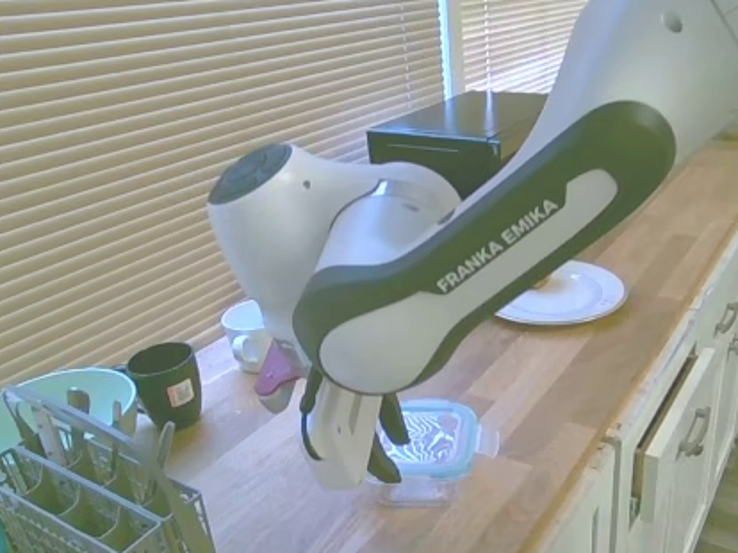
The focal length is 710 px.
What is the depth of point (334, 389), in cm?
57.1
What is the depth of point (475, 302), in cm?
41.7
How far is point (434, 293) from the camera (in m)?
0.412
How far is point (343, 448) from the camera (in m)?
0.558
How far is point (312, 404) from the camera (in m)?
0.544
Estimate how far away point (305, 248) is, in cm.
50.1
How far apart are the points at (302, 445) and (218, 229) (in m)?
0.180
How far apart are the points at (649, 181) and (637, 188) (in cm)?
0.8
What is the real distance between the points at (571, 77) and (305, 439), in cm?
32.4
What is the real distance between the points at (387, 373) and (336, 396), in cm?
14.2
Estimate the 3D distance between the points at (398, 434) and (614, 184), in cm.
41.9
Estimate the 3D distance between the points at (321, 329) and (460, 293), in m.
0.089
